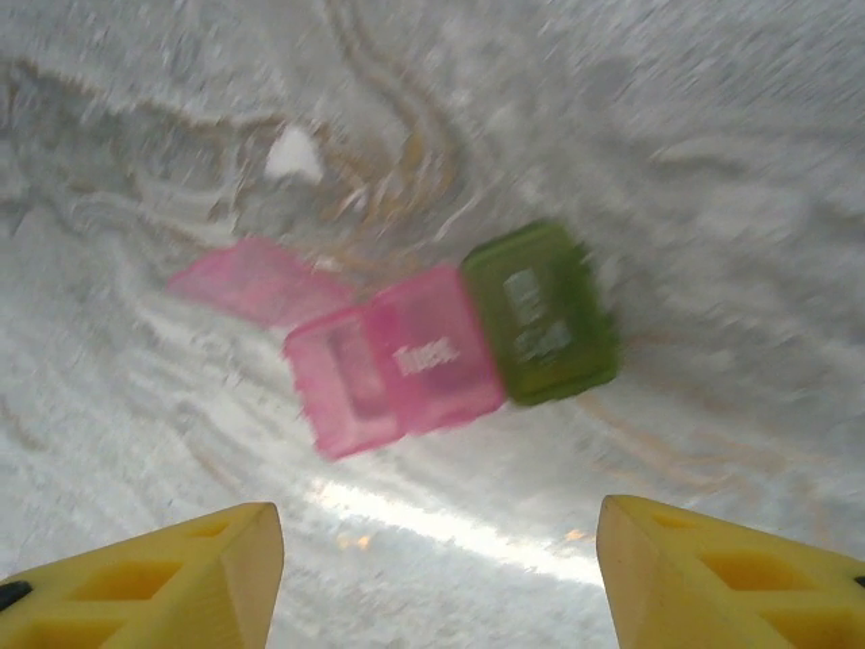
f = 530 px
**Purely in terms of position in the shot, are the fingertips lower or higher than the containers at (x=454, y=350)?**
lower

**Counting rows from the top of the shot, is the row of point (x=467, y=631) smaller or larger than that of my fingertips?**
larger

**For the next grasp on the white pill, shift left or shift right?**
left

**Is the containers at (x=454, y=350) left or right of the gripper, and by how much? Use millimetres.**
4 to the right

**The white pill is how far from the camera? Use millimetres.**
171

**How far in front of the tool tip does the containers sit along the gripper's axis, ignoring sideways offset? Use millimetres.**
49

